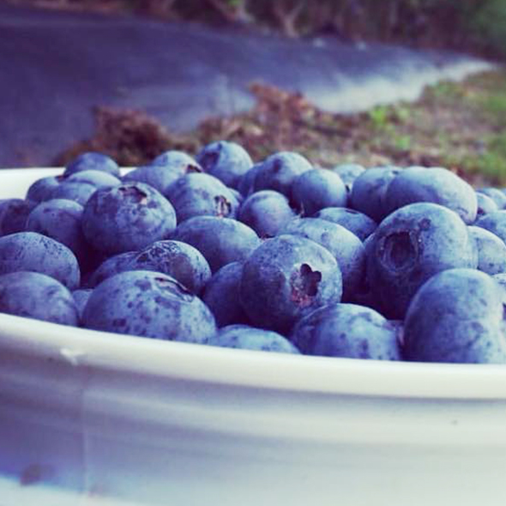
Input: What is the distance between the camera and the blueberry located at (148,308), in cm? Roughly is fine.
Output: 16 cm
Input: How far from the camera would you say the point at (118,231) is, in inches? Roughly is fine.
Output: 7 in
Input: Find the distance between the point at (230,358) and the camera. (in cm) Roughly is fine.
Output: 15 cm
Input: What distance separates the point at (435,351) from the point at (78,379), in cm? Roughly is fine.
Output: 4 cm
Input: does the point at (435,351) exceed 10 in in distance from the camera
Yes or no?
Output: No
